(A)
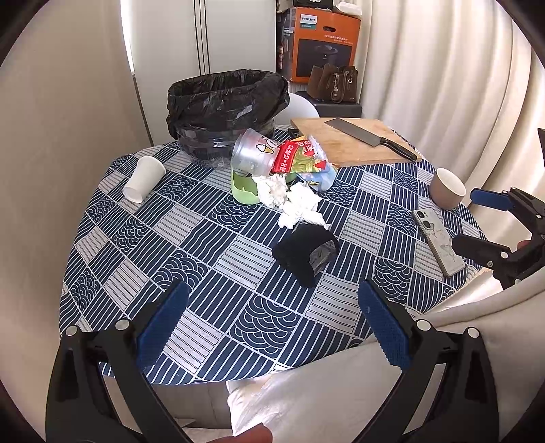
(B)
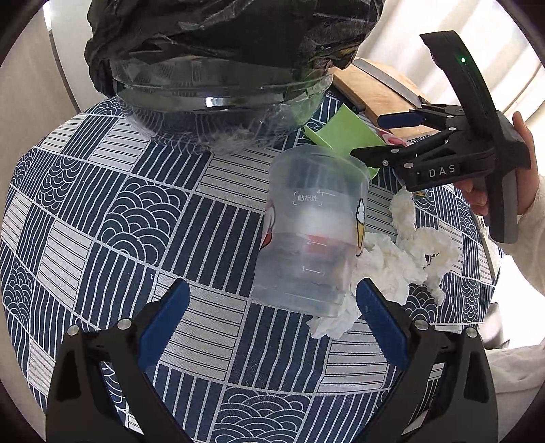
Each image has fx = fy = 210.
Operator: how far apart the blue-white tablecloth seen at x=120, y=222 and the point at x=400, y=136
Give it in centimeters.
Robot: About 35.7 cm.
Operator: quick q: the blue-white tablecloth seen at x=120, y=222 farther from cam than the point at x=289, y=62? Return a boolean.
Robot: True
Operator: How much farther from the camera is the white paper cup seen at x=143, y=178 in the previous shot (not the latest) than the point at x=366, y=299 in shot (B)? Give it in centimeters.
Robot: 27.7 cm.
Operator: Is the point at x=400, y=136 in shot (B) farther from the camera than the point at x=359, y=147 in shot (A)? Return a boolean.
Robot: False
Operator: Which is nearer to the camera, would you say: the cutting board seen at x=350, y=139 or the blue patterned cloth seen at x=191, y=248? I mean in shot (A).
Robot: The blue patterned cloth.
